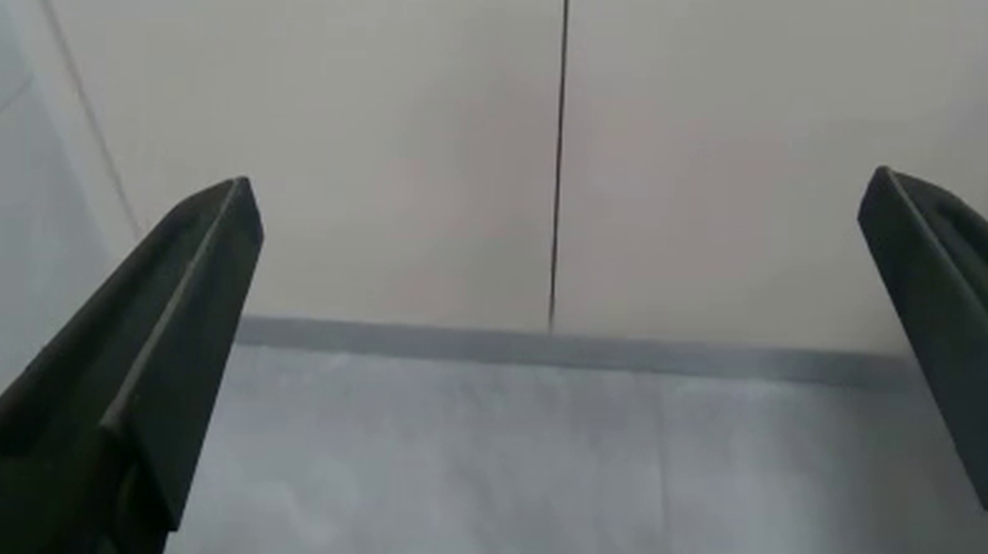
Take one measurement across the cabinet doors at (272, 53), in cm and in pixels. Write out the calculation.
Physical span ≈ 39.7 cm
Endpoints: (68, 53), (560, 53)
Span in the image = 560 - 68 = 492 px
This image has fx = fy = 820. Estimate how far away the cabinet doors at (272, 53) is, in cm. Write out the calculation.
Distance from the camera = focal length · physical span / span in the image = 820 · 39.7 / 492 = 66.2 cm
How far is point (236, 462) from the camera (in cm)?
88.3
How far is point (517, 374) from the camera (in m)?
0.970
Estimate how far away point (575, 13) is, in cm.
60.4
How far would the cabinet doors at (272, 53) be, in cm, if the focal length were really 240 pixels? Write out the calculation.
Distance from the camera = focal length · physical span / span in the image = 240 · 39.7 / 492 = 19.4 cm
